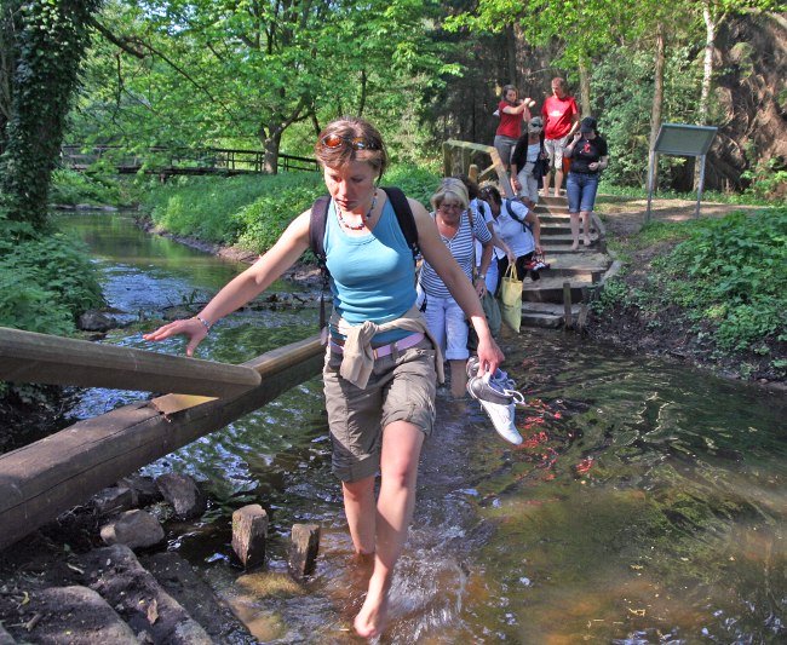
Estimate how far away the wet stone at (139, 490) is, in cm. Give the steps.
Opposite edges: (130, 474), (156, 502)
Real size ≈ 23.5 cm
Size in the image = √((156 - 130)² + (502 - 474)²) = 38 px
Focal length ≈ 710 px
Distance = focal length × real size / size in the image = 710 × 23.5 / 38 = 439.1 cm
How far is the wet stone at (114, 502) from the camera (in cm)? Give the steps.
Opposite edges: (91, 506), (136, 493)
Real size ≈ 25.8 cm
Size in the image = √((136 - 91)² + (506 - 493)²) = 47 px
Distance = focal length × real size / size in the image = 710 × 25.8 / 47 = 389.7 cm
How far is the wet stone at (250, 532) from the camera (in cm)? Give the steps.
Opposite edges: (250, 504), (249, 568)
Real size ≈ 33.5 cm
Size in the image = √((250 - 249)² + (568 - 504)²) = 64 px
Distance = focal length × real size / size in the image = 710 × 33.5 / 64 = 371.6 cm
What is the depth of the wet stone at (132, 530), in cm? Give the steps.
Opposite edges: (100, 533), (162, 527)
Real size ≈ 32.9 cm
Size in the image = √((162 - 100)² + (533 - 527)²) = 62 px
Distance = focal length × real size / size in the image = 710 × 32.9 / 62 = 376.8 cm
